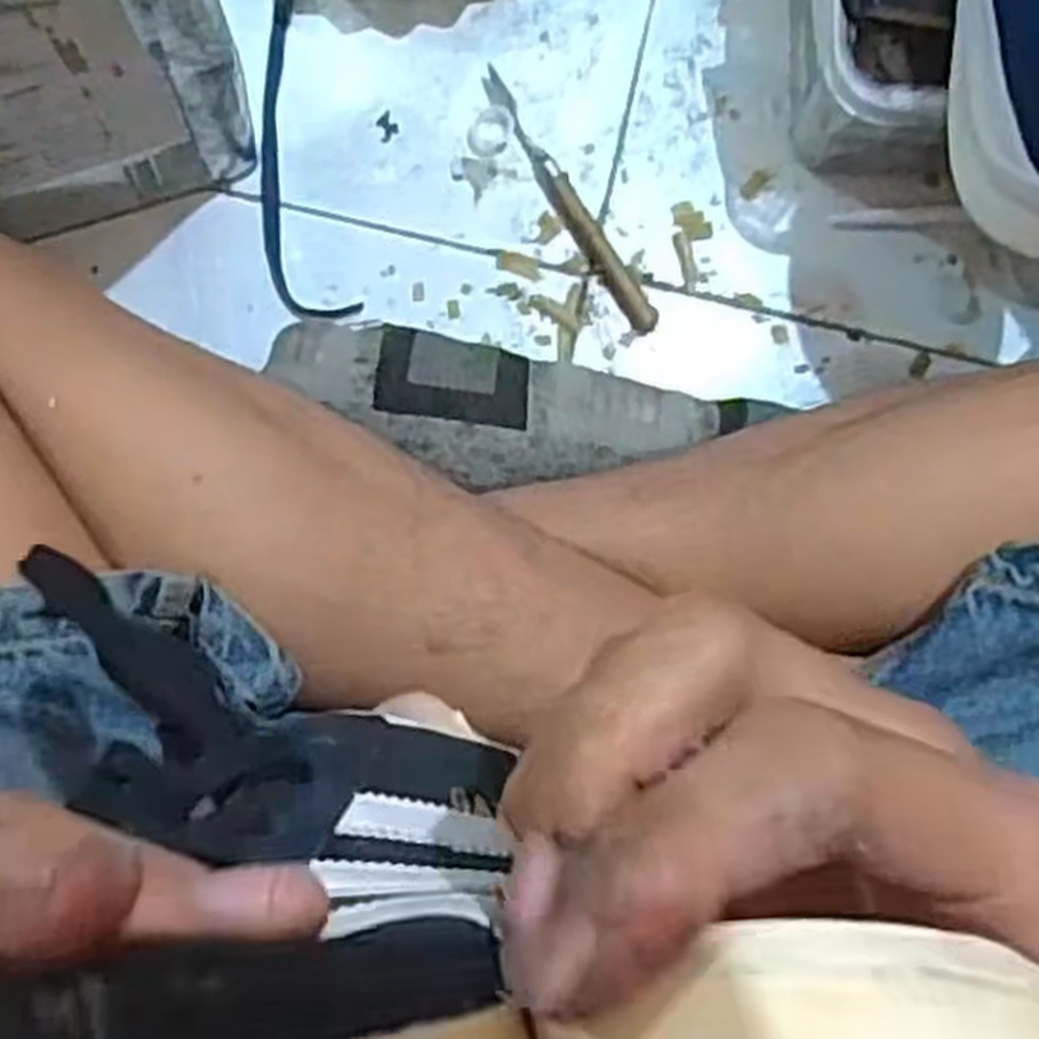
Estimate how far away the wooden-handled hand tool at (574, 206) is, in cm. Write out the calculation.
Edges: (483, 81), (652, 332)
Physical size across the line of sight ≈ 15.0 cm
Size in the image = √((652 − 483)² + (332 − 81)²) = 303 px
Focal length ≈ 1140 px
Depth = focal length × physical size ÷ size in the image = 1140 × 15.0 ÷ 303 = 56.4 cm
